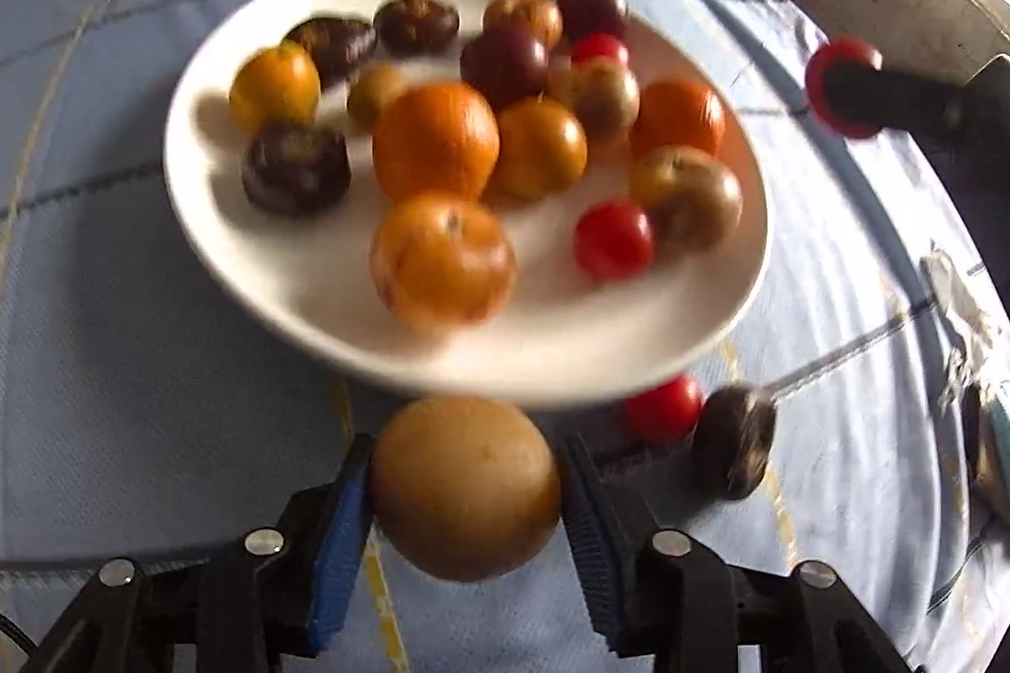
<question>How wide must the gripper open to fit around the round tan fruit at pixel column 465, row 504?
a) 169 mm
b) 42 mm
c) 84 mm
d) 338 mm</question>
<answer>b</answer>
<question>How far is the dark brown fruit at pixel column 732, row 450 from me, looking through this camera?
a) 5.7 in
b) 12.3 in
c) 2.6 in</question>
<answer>a</answer>
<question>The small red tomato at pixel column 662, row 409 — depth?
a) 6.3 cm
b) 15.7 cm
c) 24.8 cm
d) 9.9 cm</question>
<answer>b</answer>
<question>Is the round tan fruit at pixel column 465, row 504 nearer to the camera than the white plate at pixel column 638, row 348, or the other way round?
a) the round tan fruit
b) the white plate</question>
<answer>a</answer>
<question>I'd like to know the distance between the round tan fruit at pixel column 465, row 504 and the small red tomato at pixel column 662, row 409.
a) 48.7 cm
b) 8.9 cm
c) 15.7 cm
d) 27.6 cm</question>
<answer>b</answer>
